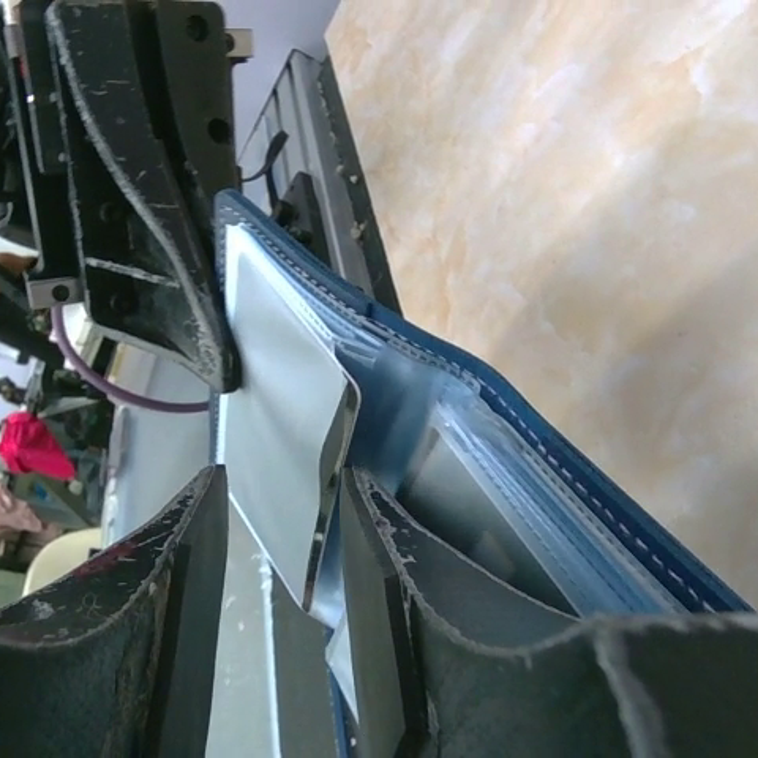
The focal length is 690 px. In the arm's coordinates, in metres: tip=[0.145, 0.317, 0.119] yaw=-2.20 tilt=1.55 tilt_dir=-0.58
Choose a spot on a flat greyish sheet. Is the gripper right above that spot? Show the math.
Flat greyish sheet: at (280, 397)
Where the gripper would land: (315, 486)
Offset right in the image ≈ -0.001 m
Offset up in the image ≈ 0.022 m
Image right, in the arm's axes = (cos(yaw), sin(yaw)) = (cos(-2.20), sin(-2.20)) = (-0.589, -0.808)
Image up, in the arm's axes = (-sin(yaw), cos(yaw)) = (0.808, -0.589)
Move = offset right × image right + offset up × image up = -0.001 × (-0.589, -0.808) + 0.022 × (0.808, -0.589) = (0.018, -0.012) m
Target = tip + move = (0.145, 0.317) + (0.018, -0.012) = (0.163, 0.305) m
Length of the move = √(0.018² + (-0.012)²) = 0.022 m
Lined up (within 0.02 m)? 0.022 ≥ 0.02, so no
